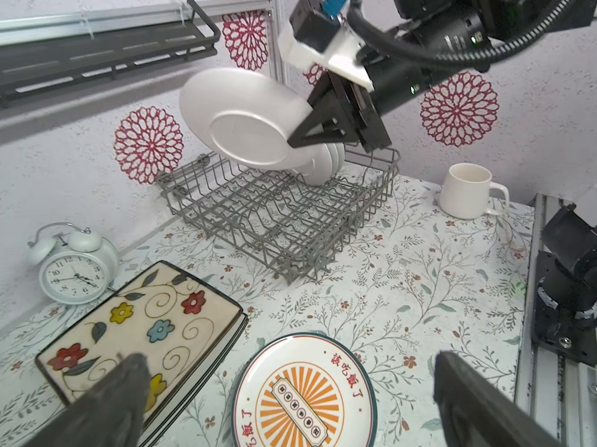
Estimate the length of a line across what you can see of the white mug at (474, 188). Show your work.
Physical size: about 11.2 cm
Opposite edges: (474, 164), (474, 218)
Apparent size = 218 - 164 = 54 px
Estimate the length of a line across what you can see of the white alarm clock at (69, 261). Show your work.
Physical size: about 13.2 cm
Opposite edges: (45, 293), (93, 231)
Apparent size = sqrt((93 - 45)^2 + (293 - 231)^2) = 78 px
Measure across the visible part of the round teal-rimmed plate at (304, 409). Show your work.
Physical size: about 17.9 cm
Opposite edges: (234, 400), (375, 400)
Apparent size = 375 - 234 = 141 px
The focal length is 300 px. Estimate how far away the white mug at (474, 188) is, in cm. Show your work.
Distance from the camera = focal length * physical size / apparent size = 300 * 11.2 / 54 = 62.2 cm
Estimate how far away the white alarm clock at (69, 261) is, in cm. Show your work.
Distance from the camera = focal length * physical size / apparent size = 300 * 13.2 / 78 = 50.8 cm
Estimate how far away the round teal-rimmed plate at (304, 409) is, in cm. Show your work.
Distance from the camera = focal length * physical size / apparent size = 300 * 17.9 / 141 = 38.1 cm
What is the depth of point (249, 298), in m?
0.53
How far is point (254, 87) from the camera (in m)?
0.31
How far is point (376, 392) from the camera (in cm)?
39.1
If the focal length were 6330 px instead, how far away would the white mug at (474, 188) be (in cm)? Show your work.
Distance from the camera = focal length * physical size / apparent size = 6330 * 11.2 / 54 = 1312.9 cm
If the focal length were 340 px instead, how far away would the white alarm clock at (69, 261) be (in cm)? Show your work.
Distance from the camera = focal length * physical size / apparent size = 340 * 13.2 / 78 = 57.5 cm
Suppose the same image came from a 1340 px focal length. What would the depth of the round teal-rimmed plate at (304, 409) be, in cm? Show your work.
Distance from the camera = focal length * physical size / apparent size = 1340 * 17.9 / 141 = 170.1 cm
